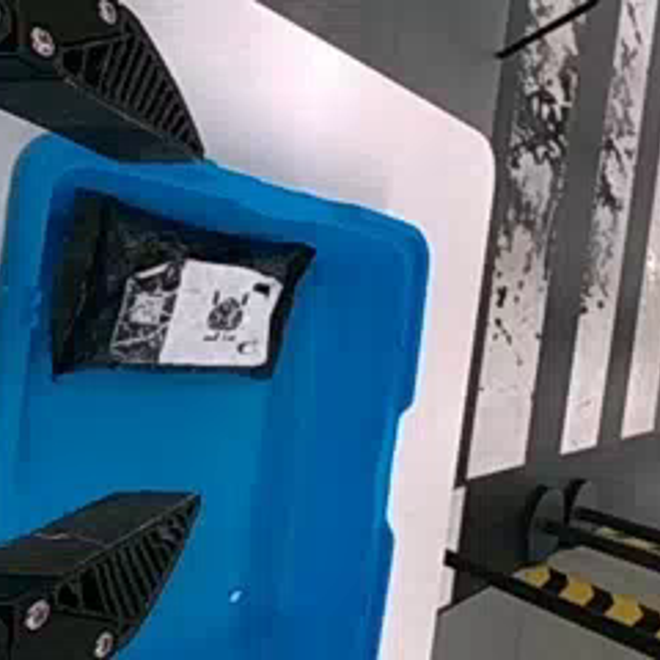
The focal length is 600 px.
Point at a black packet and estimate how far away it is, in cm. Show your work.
Position in the image: (174, 292)
Opposite edges: (55, 279), (281, 335)
Apparent span = sqrt((281 - 55)^2 + (335 - 279)^2) = 233 px
Physical span ≈ 12.4 cm
Distance from the camera = focal length * physical span / apparent span = 600 * 12.4 / 233 = 31.9 cm
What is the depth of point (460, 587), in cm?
207.6
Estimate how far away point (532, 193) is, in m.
2.13
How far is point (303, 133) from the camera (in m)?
0.39
